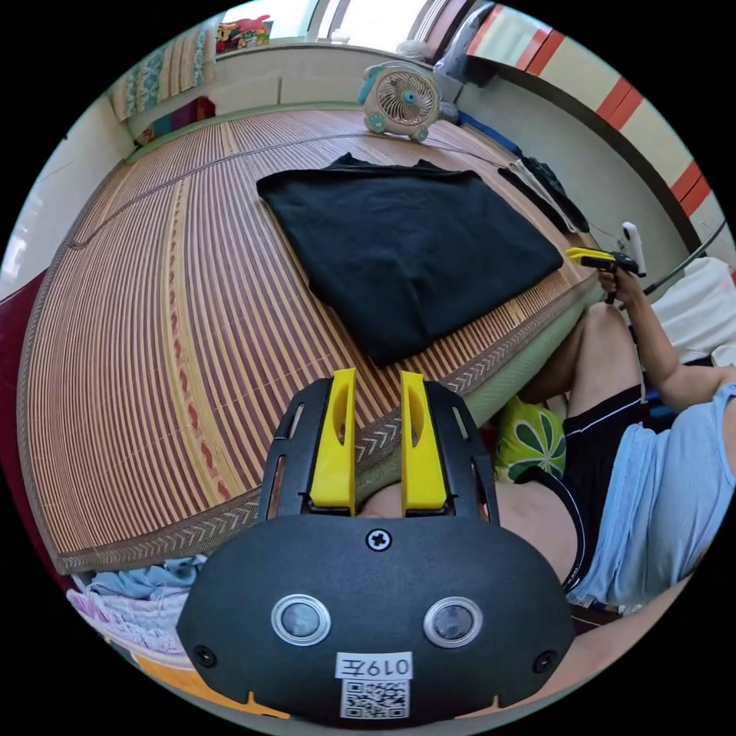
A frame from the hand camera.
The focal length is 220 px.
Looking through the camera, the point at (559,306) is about 426 mm away.
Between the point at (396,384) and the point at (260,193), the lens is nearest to the point at (396,384).
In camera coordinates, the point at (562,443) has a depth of 476 mm.
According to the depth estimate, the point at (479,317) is 331 mm from the camera.
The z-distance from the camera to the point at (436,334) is 294 mm.
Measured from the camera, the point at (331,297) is 271 mm away.
